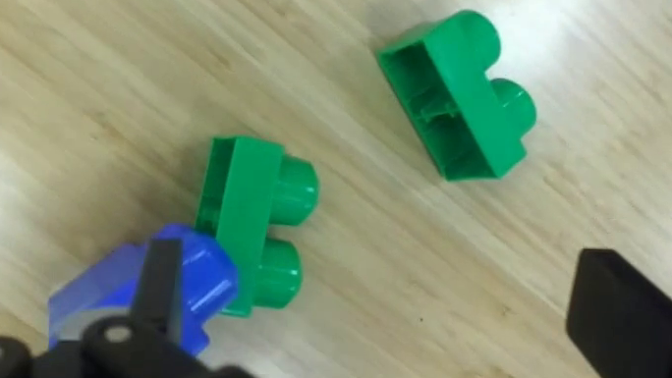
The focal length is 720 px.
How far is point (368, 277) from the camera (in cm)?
29.4
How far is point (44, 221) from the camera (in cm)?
26.0
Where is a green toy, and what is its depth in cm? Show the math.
Pixel: (246, 216)
Edge pixels: (234, 315), (271, 141)
Size in pixels = √((271 - 234)² + (315 - 141)²) = 178 px
Real size ≈ 6.0 cm
Distance from the camera = focal length × real size / size in pixels = 720 × 6.0 / 178 = 24.3 cm
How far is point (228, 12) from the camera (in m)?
0.274
